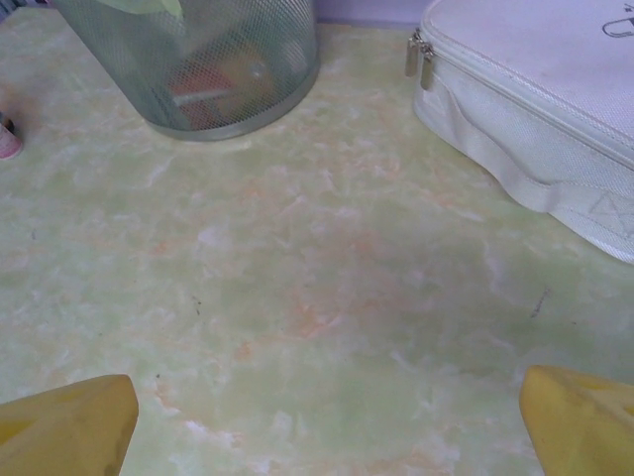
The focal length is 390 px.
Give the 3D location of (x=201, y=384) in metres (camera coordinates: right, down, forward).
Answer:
(-0.083, 0.102, 0.270)

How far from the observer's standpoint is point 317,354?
270 millimetres

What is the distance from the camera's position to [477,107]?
28.4 cm

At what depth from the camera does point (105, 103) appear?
1.445 feet

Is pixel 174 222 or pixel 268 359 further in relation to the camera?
pixel 174 222

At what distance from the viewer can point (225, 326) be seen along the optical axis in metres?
0.289

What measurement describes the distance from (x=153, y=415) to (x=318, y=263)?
6.24 inches

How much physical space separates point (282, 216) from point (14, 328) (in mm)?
236

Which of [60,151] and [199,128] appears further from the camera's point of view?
[60,151]

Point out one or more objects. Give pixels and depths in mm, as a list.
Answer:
- bare table [327,288]: 295 mm
- white case [535,109]: 247 mm

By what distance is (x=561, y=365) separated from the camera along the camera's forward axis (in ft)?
0.813

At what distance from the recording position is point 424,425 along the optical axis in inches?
9.46

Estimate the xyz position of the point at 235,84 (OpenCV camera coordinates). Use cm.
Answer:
(-7.4, -13.4, 33.5)

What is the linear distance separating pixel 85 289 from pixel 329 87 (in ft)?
0.984

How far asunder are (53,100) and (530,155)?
0.511 meters

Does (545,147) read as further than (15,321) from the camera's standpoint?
No

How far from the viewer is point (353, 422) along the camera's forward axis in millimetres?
246

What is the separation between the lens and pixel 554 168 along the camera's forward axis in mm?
258
